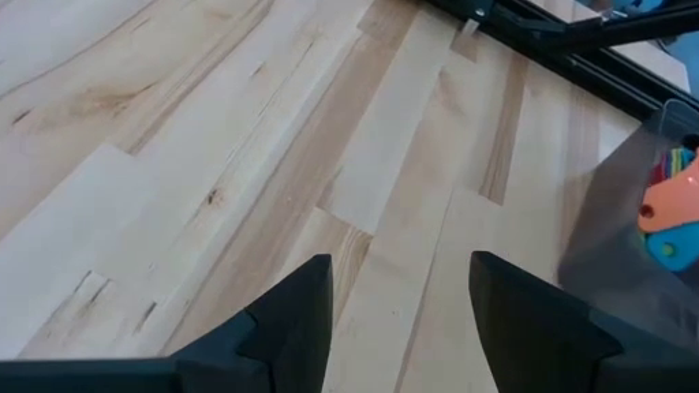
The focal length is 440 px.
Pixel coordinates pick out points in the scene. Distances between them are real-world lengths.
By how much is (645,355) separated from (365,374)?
20.7cm

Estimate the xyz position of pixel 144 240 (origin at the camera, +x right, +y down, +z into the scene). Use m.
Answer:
(-0.114, 0.025, 0.247)

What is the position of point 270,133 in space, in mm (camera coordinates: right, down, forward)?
(-55, -45, 313)

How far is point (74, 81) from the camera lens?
28.5 cm

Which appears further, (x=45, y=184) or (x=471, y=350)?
(x=471, y=350)

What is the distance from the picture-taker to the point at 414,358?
0.26 metres

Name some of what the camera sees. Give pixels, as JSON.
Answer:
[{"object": "orange cup", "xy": [691, 191]}]

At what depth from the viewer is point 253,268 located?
0.26 meters

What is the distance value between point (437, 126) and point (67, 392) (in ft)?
1.17

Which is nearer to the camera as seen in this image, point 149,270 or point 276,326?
point 276,326

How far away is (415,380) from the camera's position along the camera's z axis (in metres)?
0.25

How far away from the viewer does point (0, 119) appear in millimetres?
257

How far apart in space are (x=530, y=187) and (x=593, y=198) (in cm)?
5.3

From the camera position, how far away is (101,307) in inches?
8.79

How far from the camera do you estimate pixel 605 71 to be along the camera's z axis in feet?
1.56

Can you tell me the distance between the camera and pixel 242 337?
0.07 metres

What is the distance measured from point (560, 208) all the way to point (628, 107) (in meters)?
0.20

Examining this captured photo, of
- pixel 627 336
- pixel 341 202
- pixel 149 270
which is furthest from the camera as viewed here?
pixel 341 202
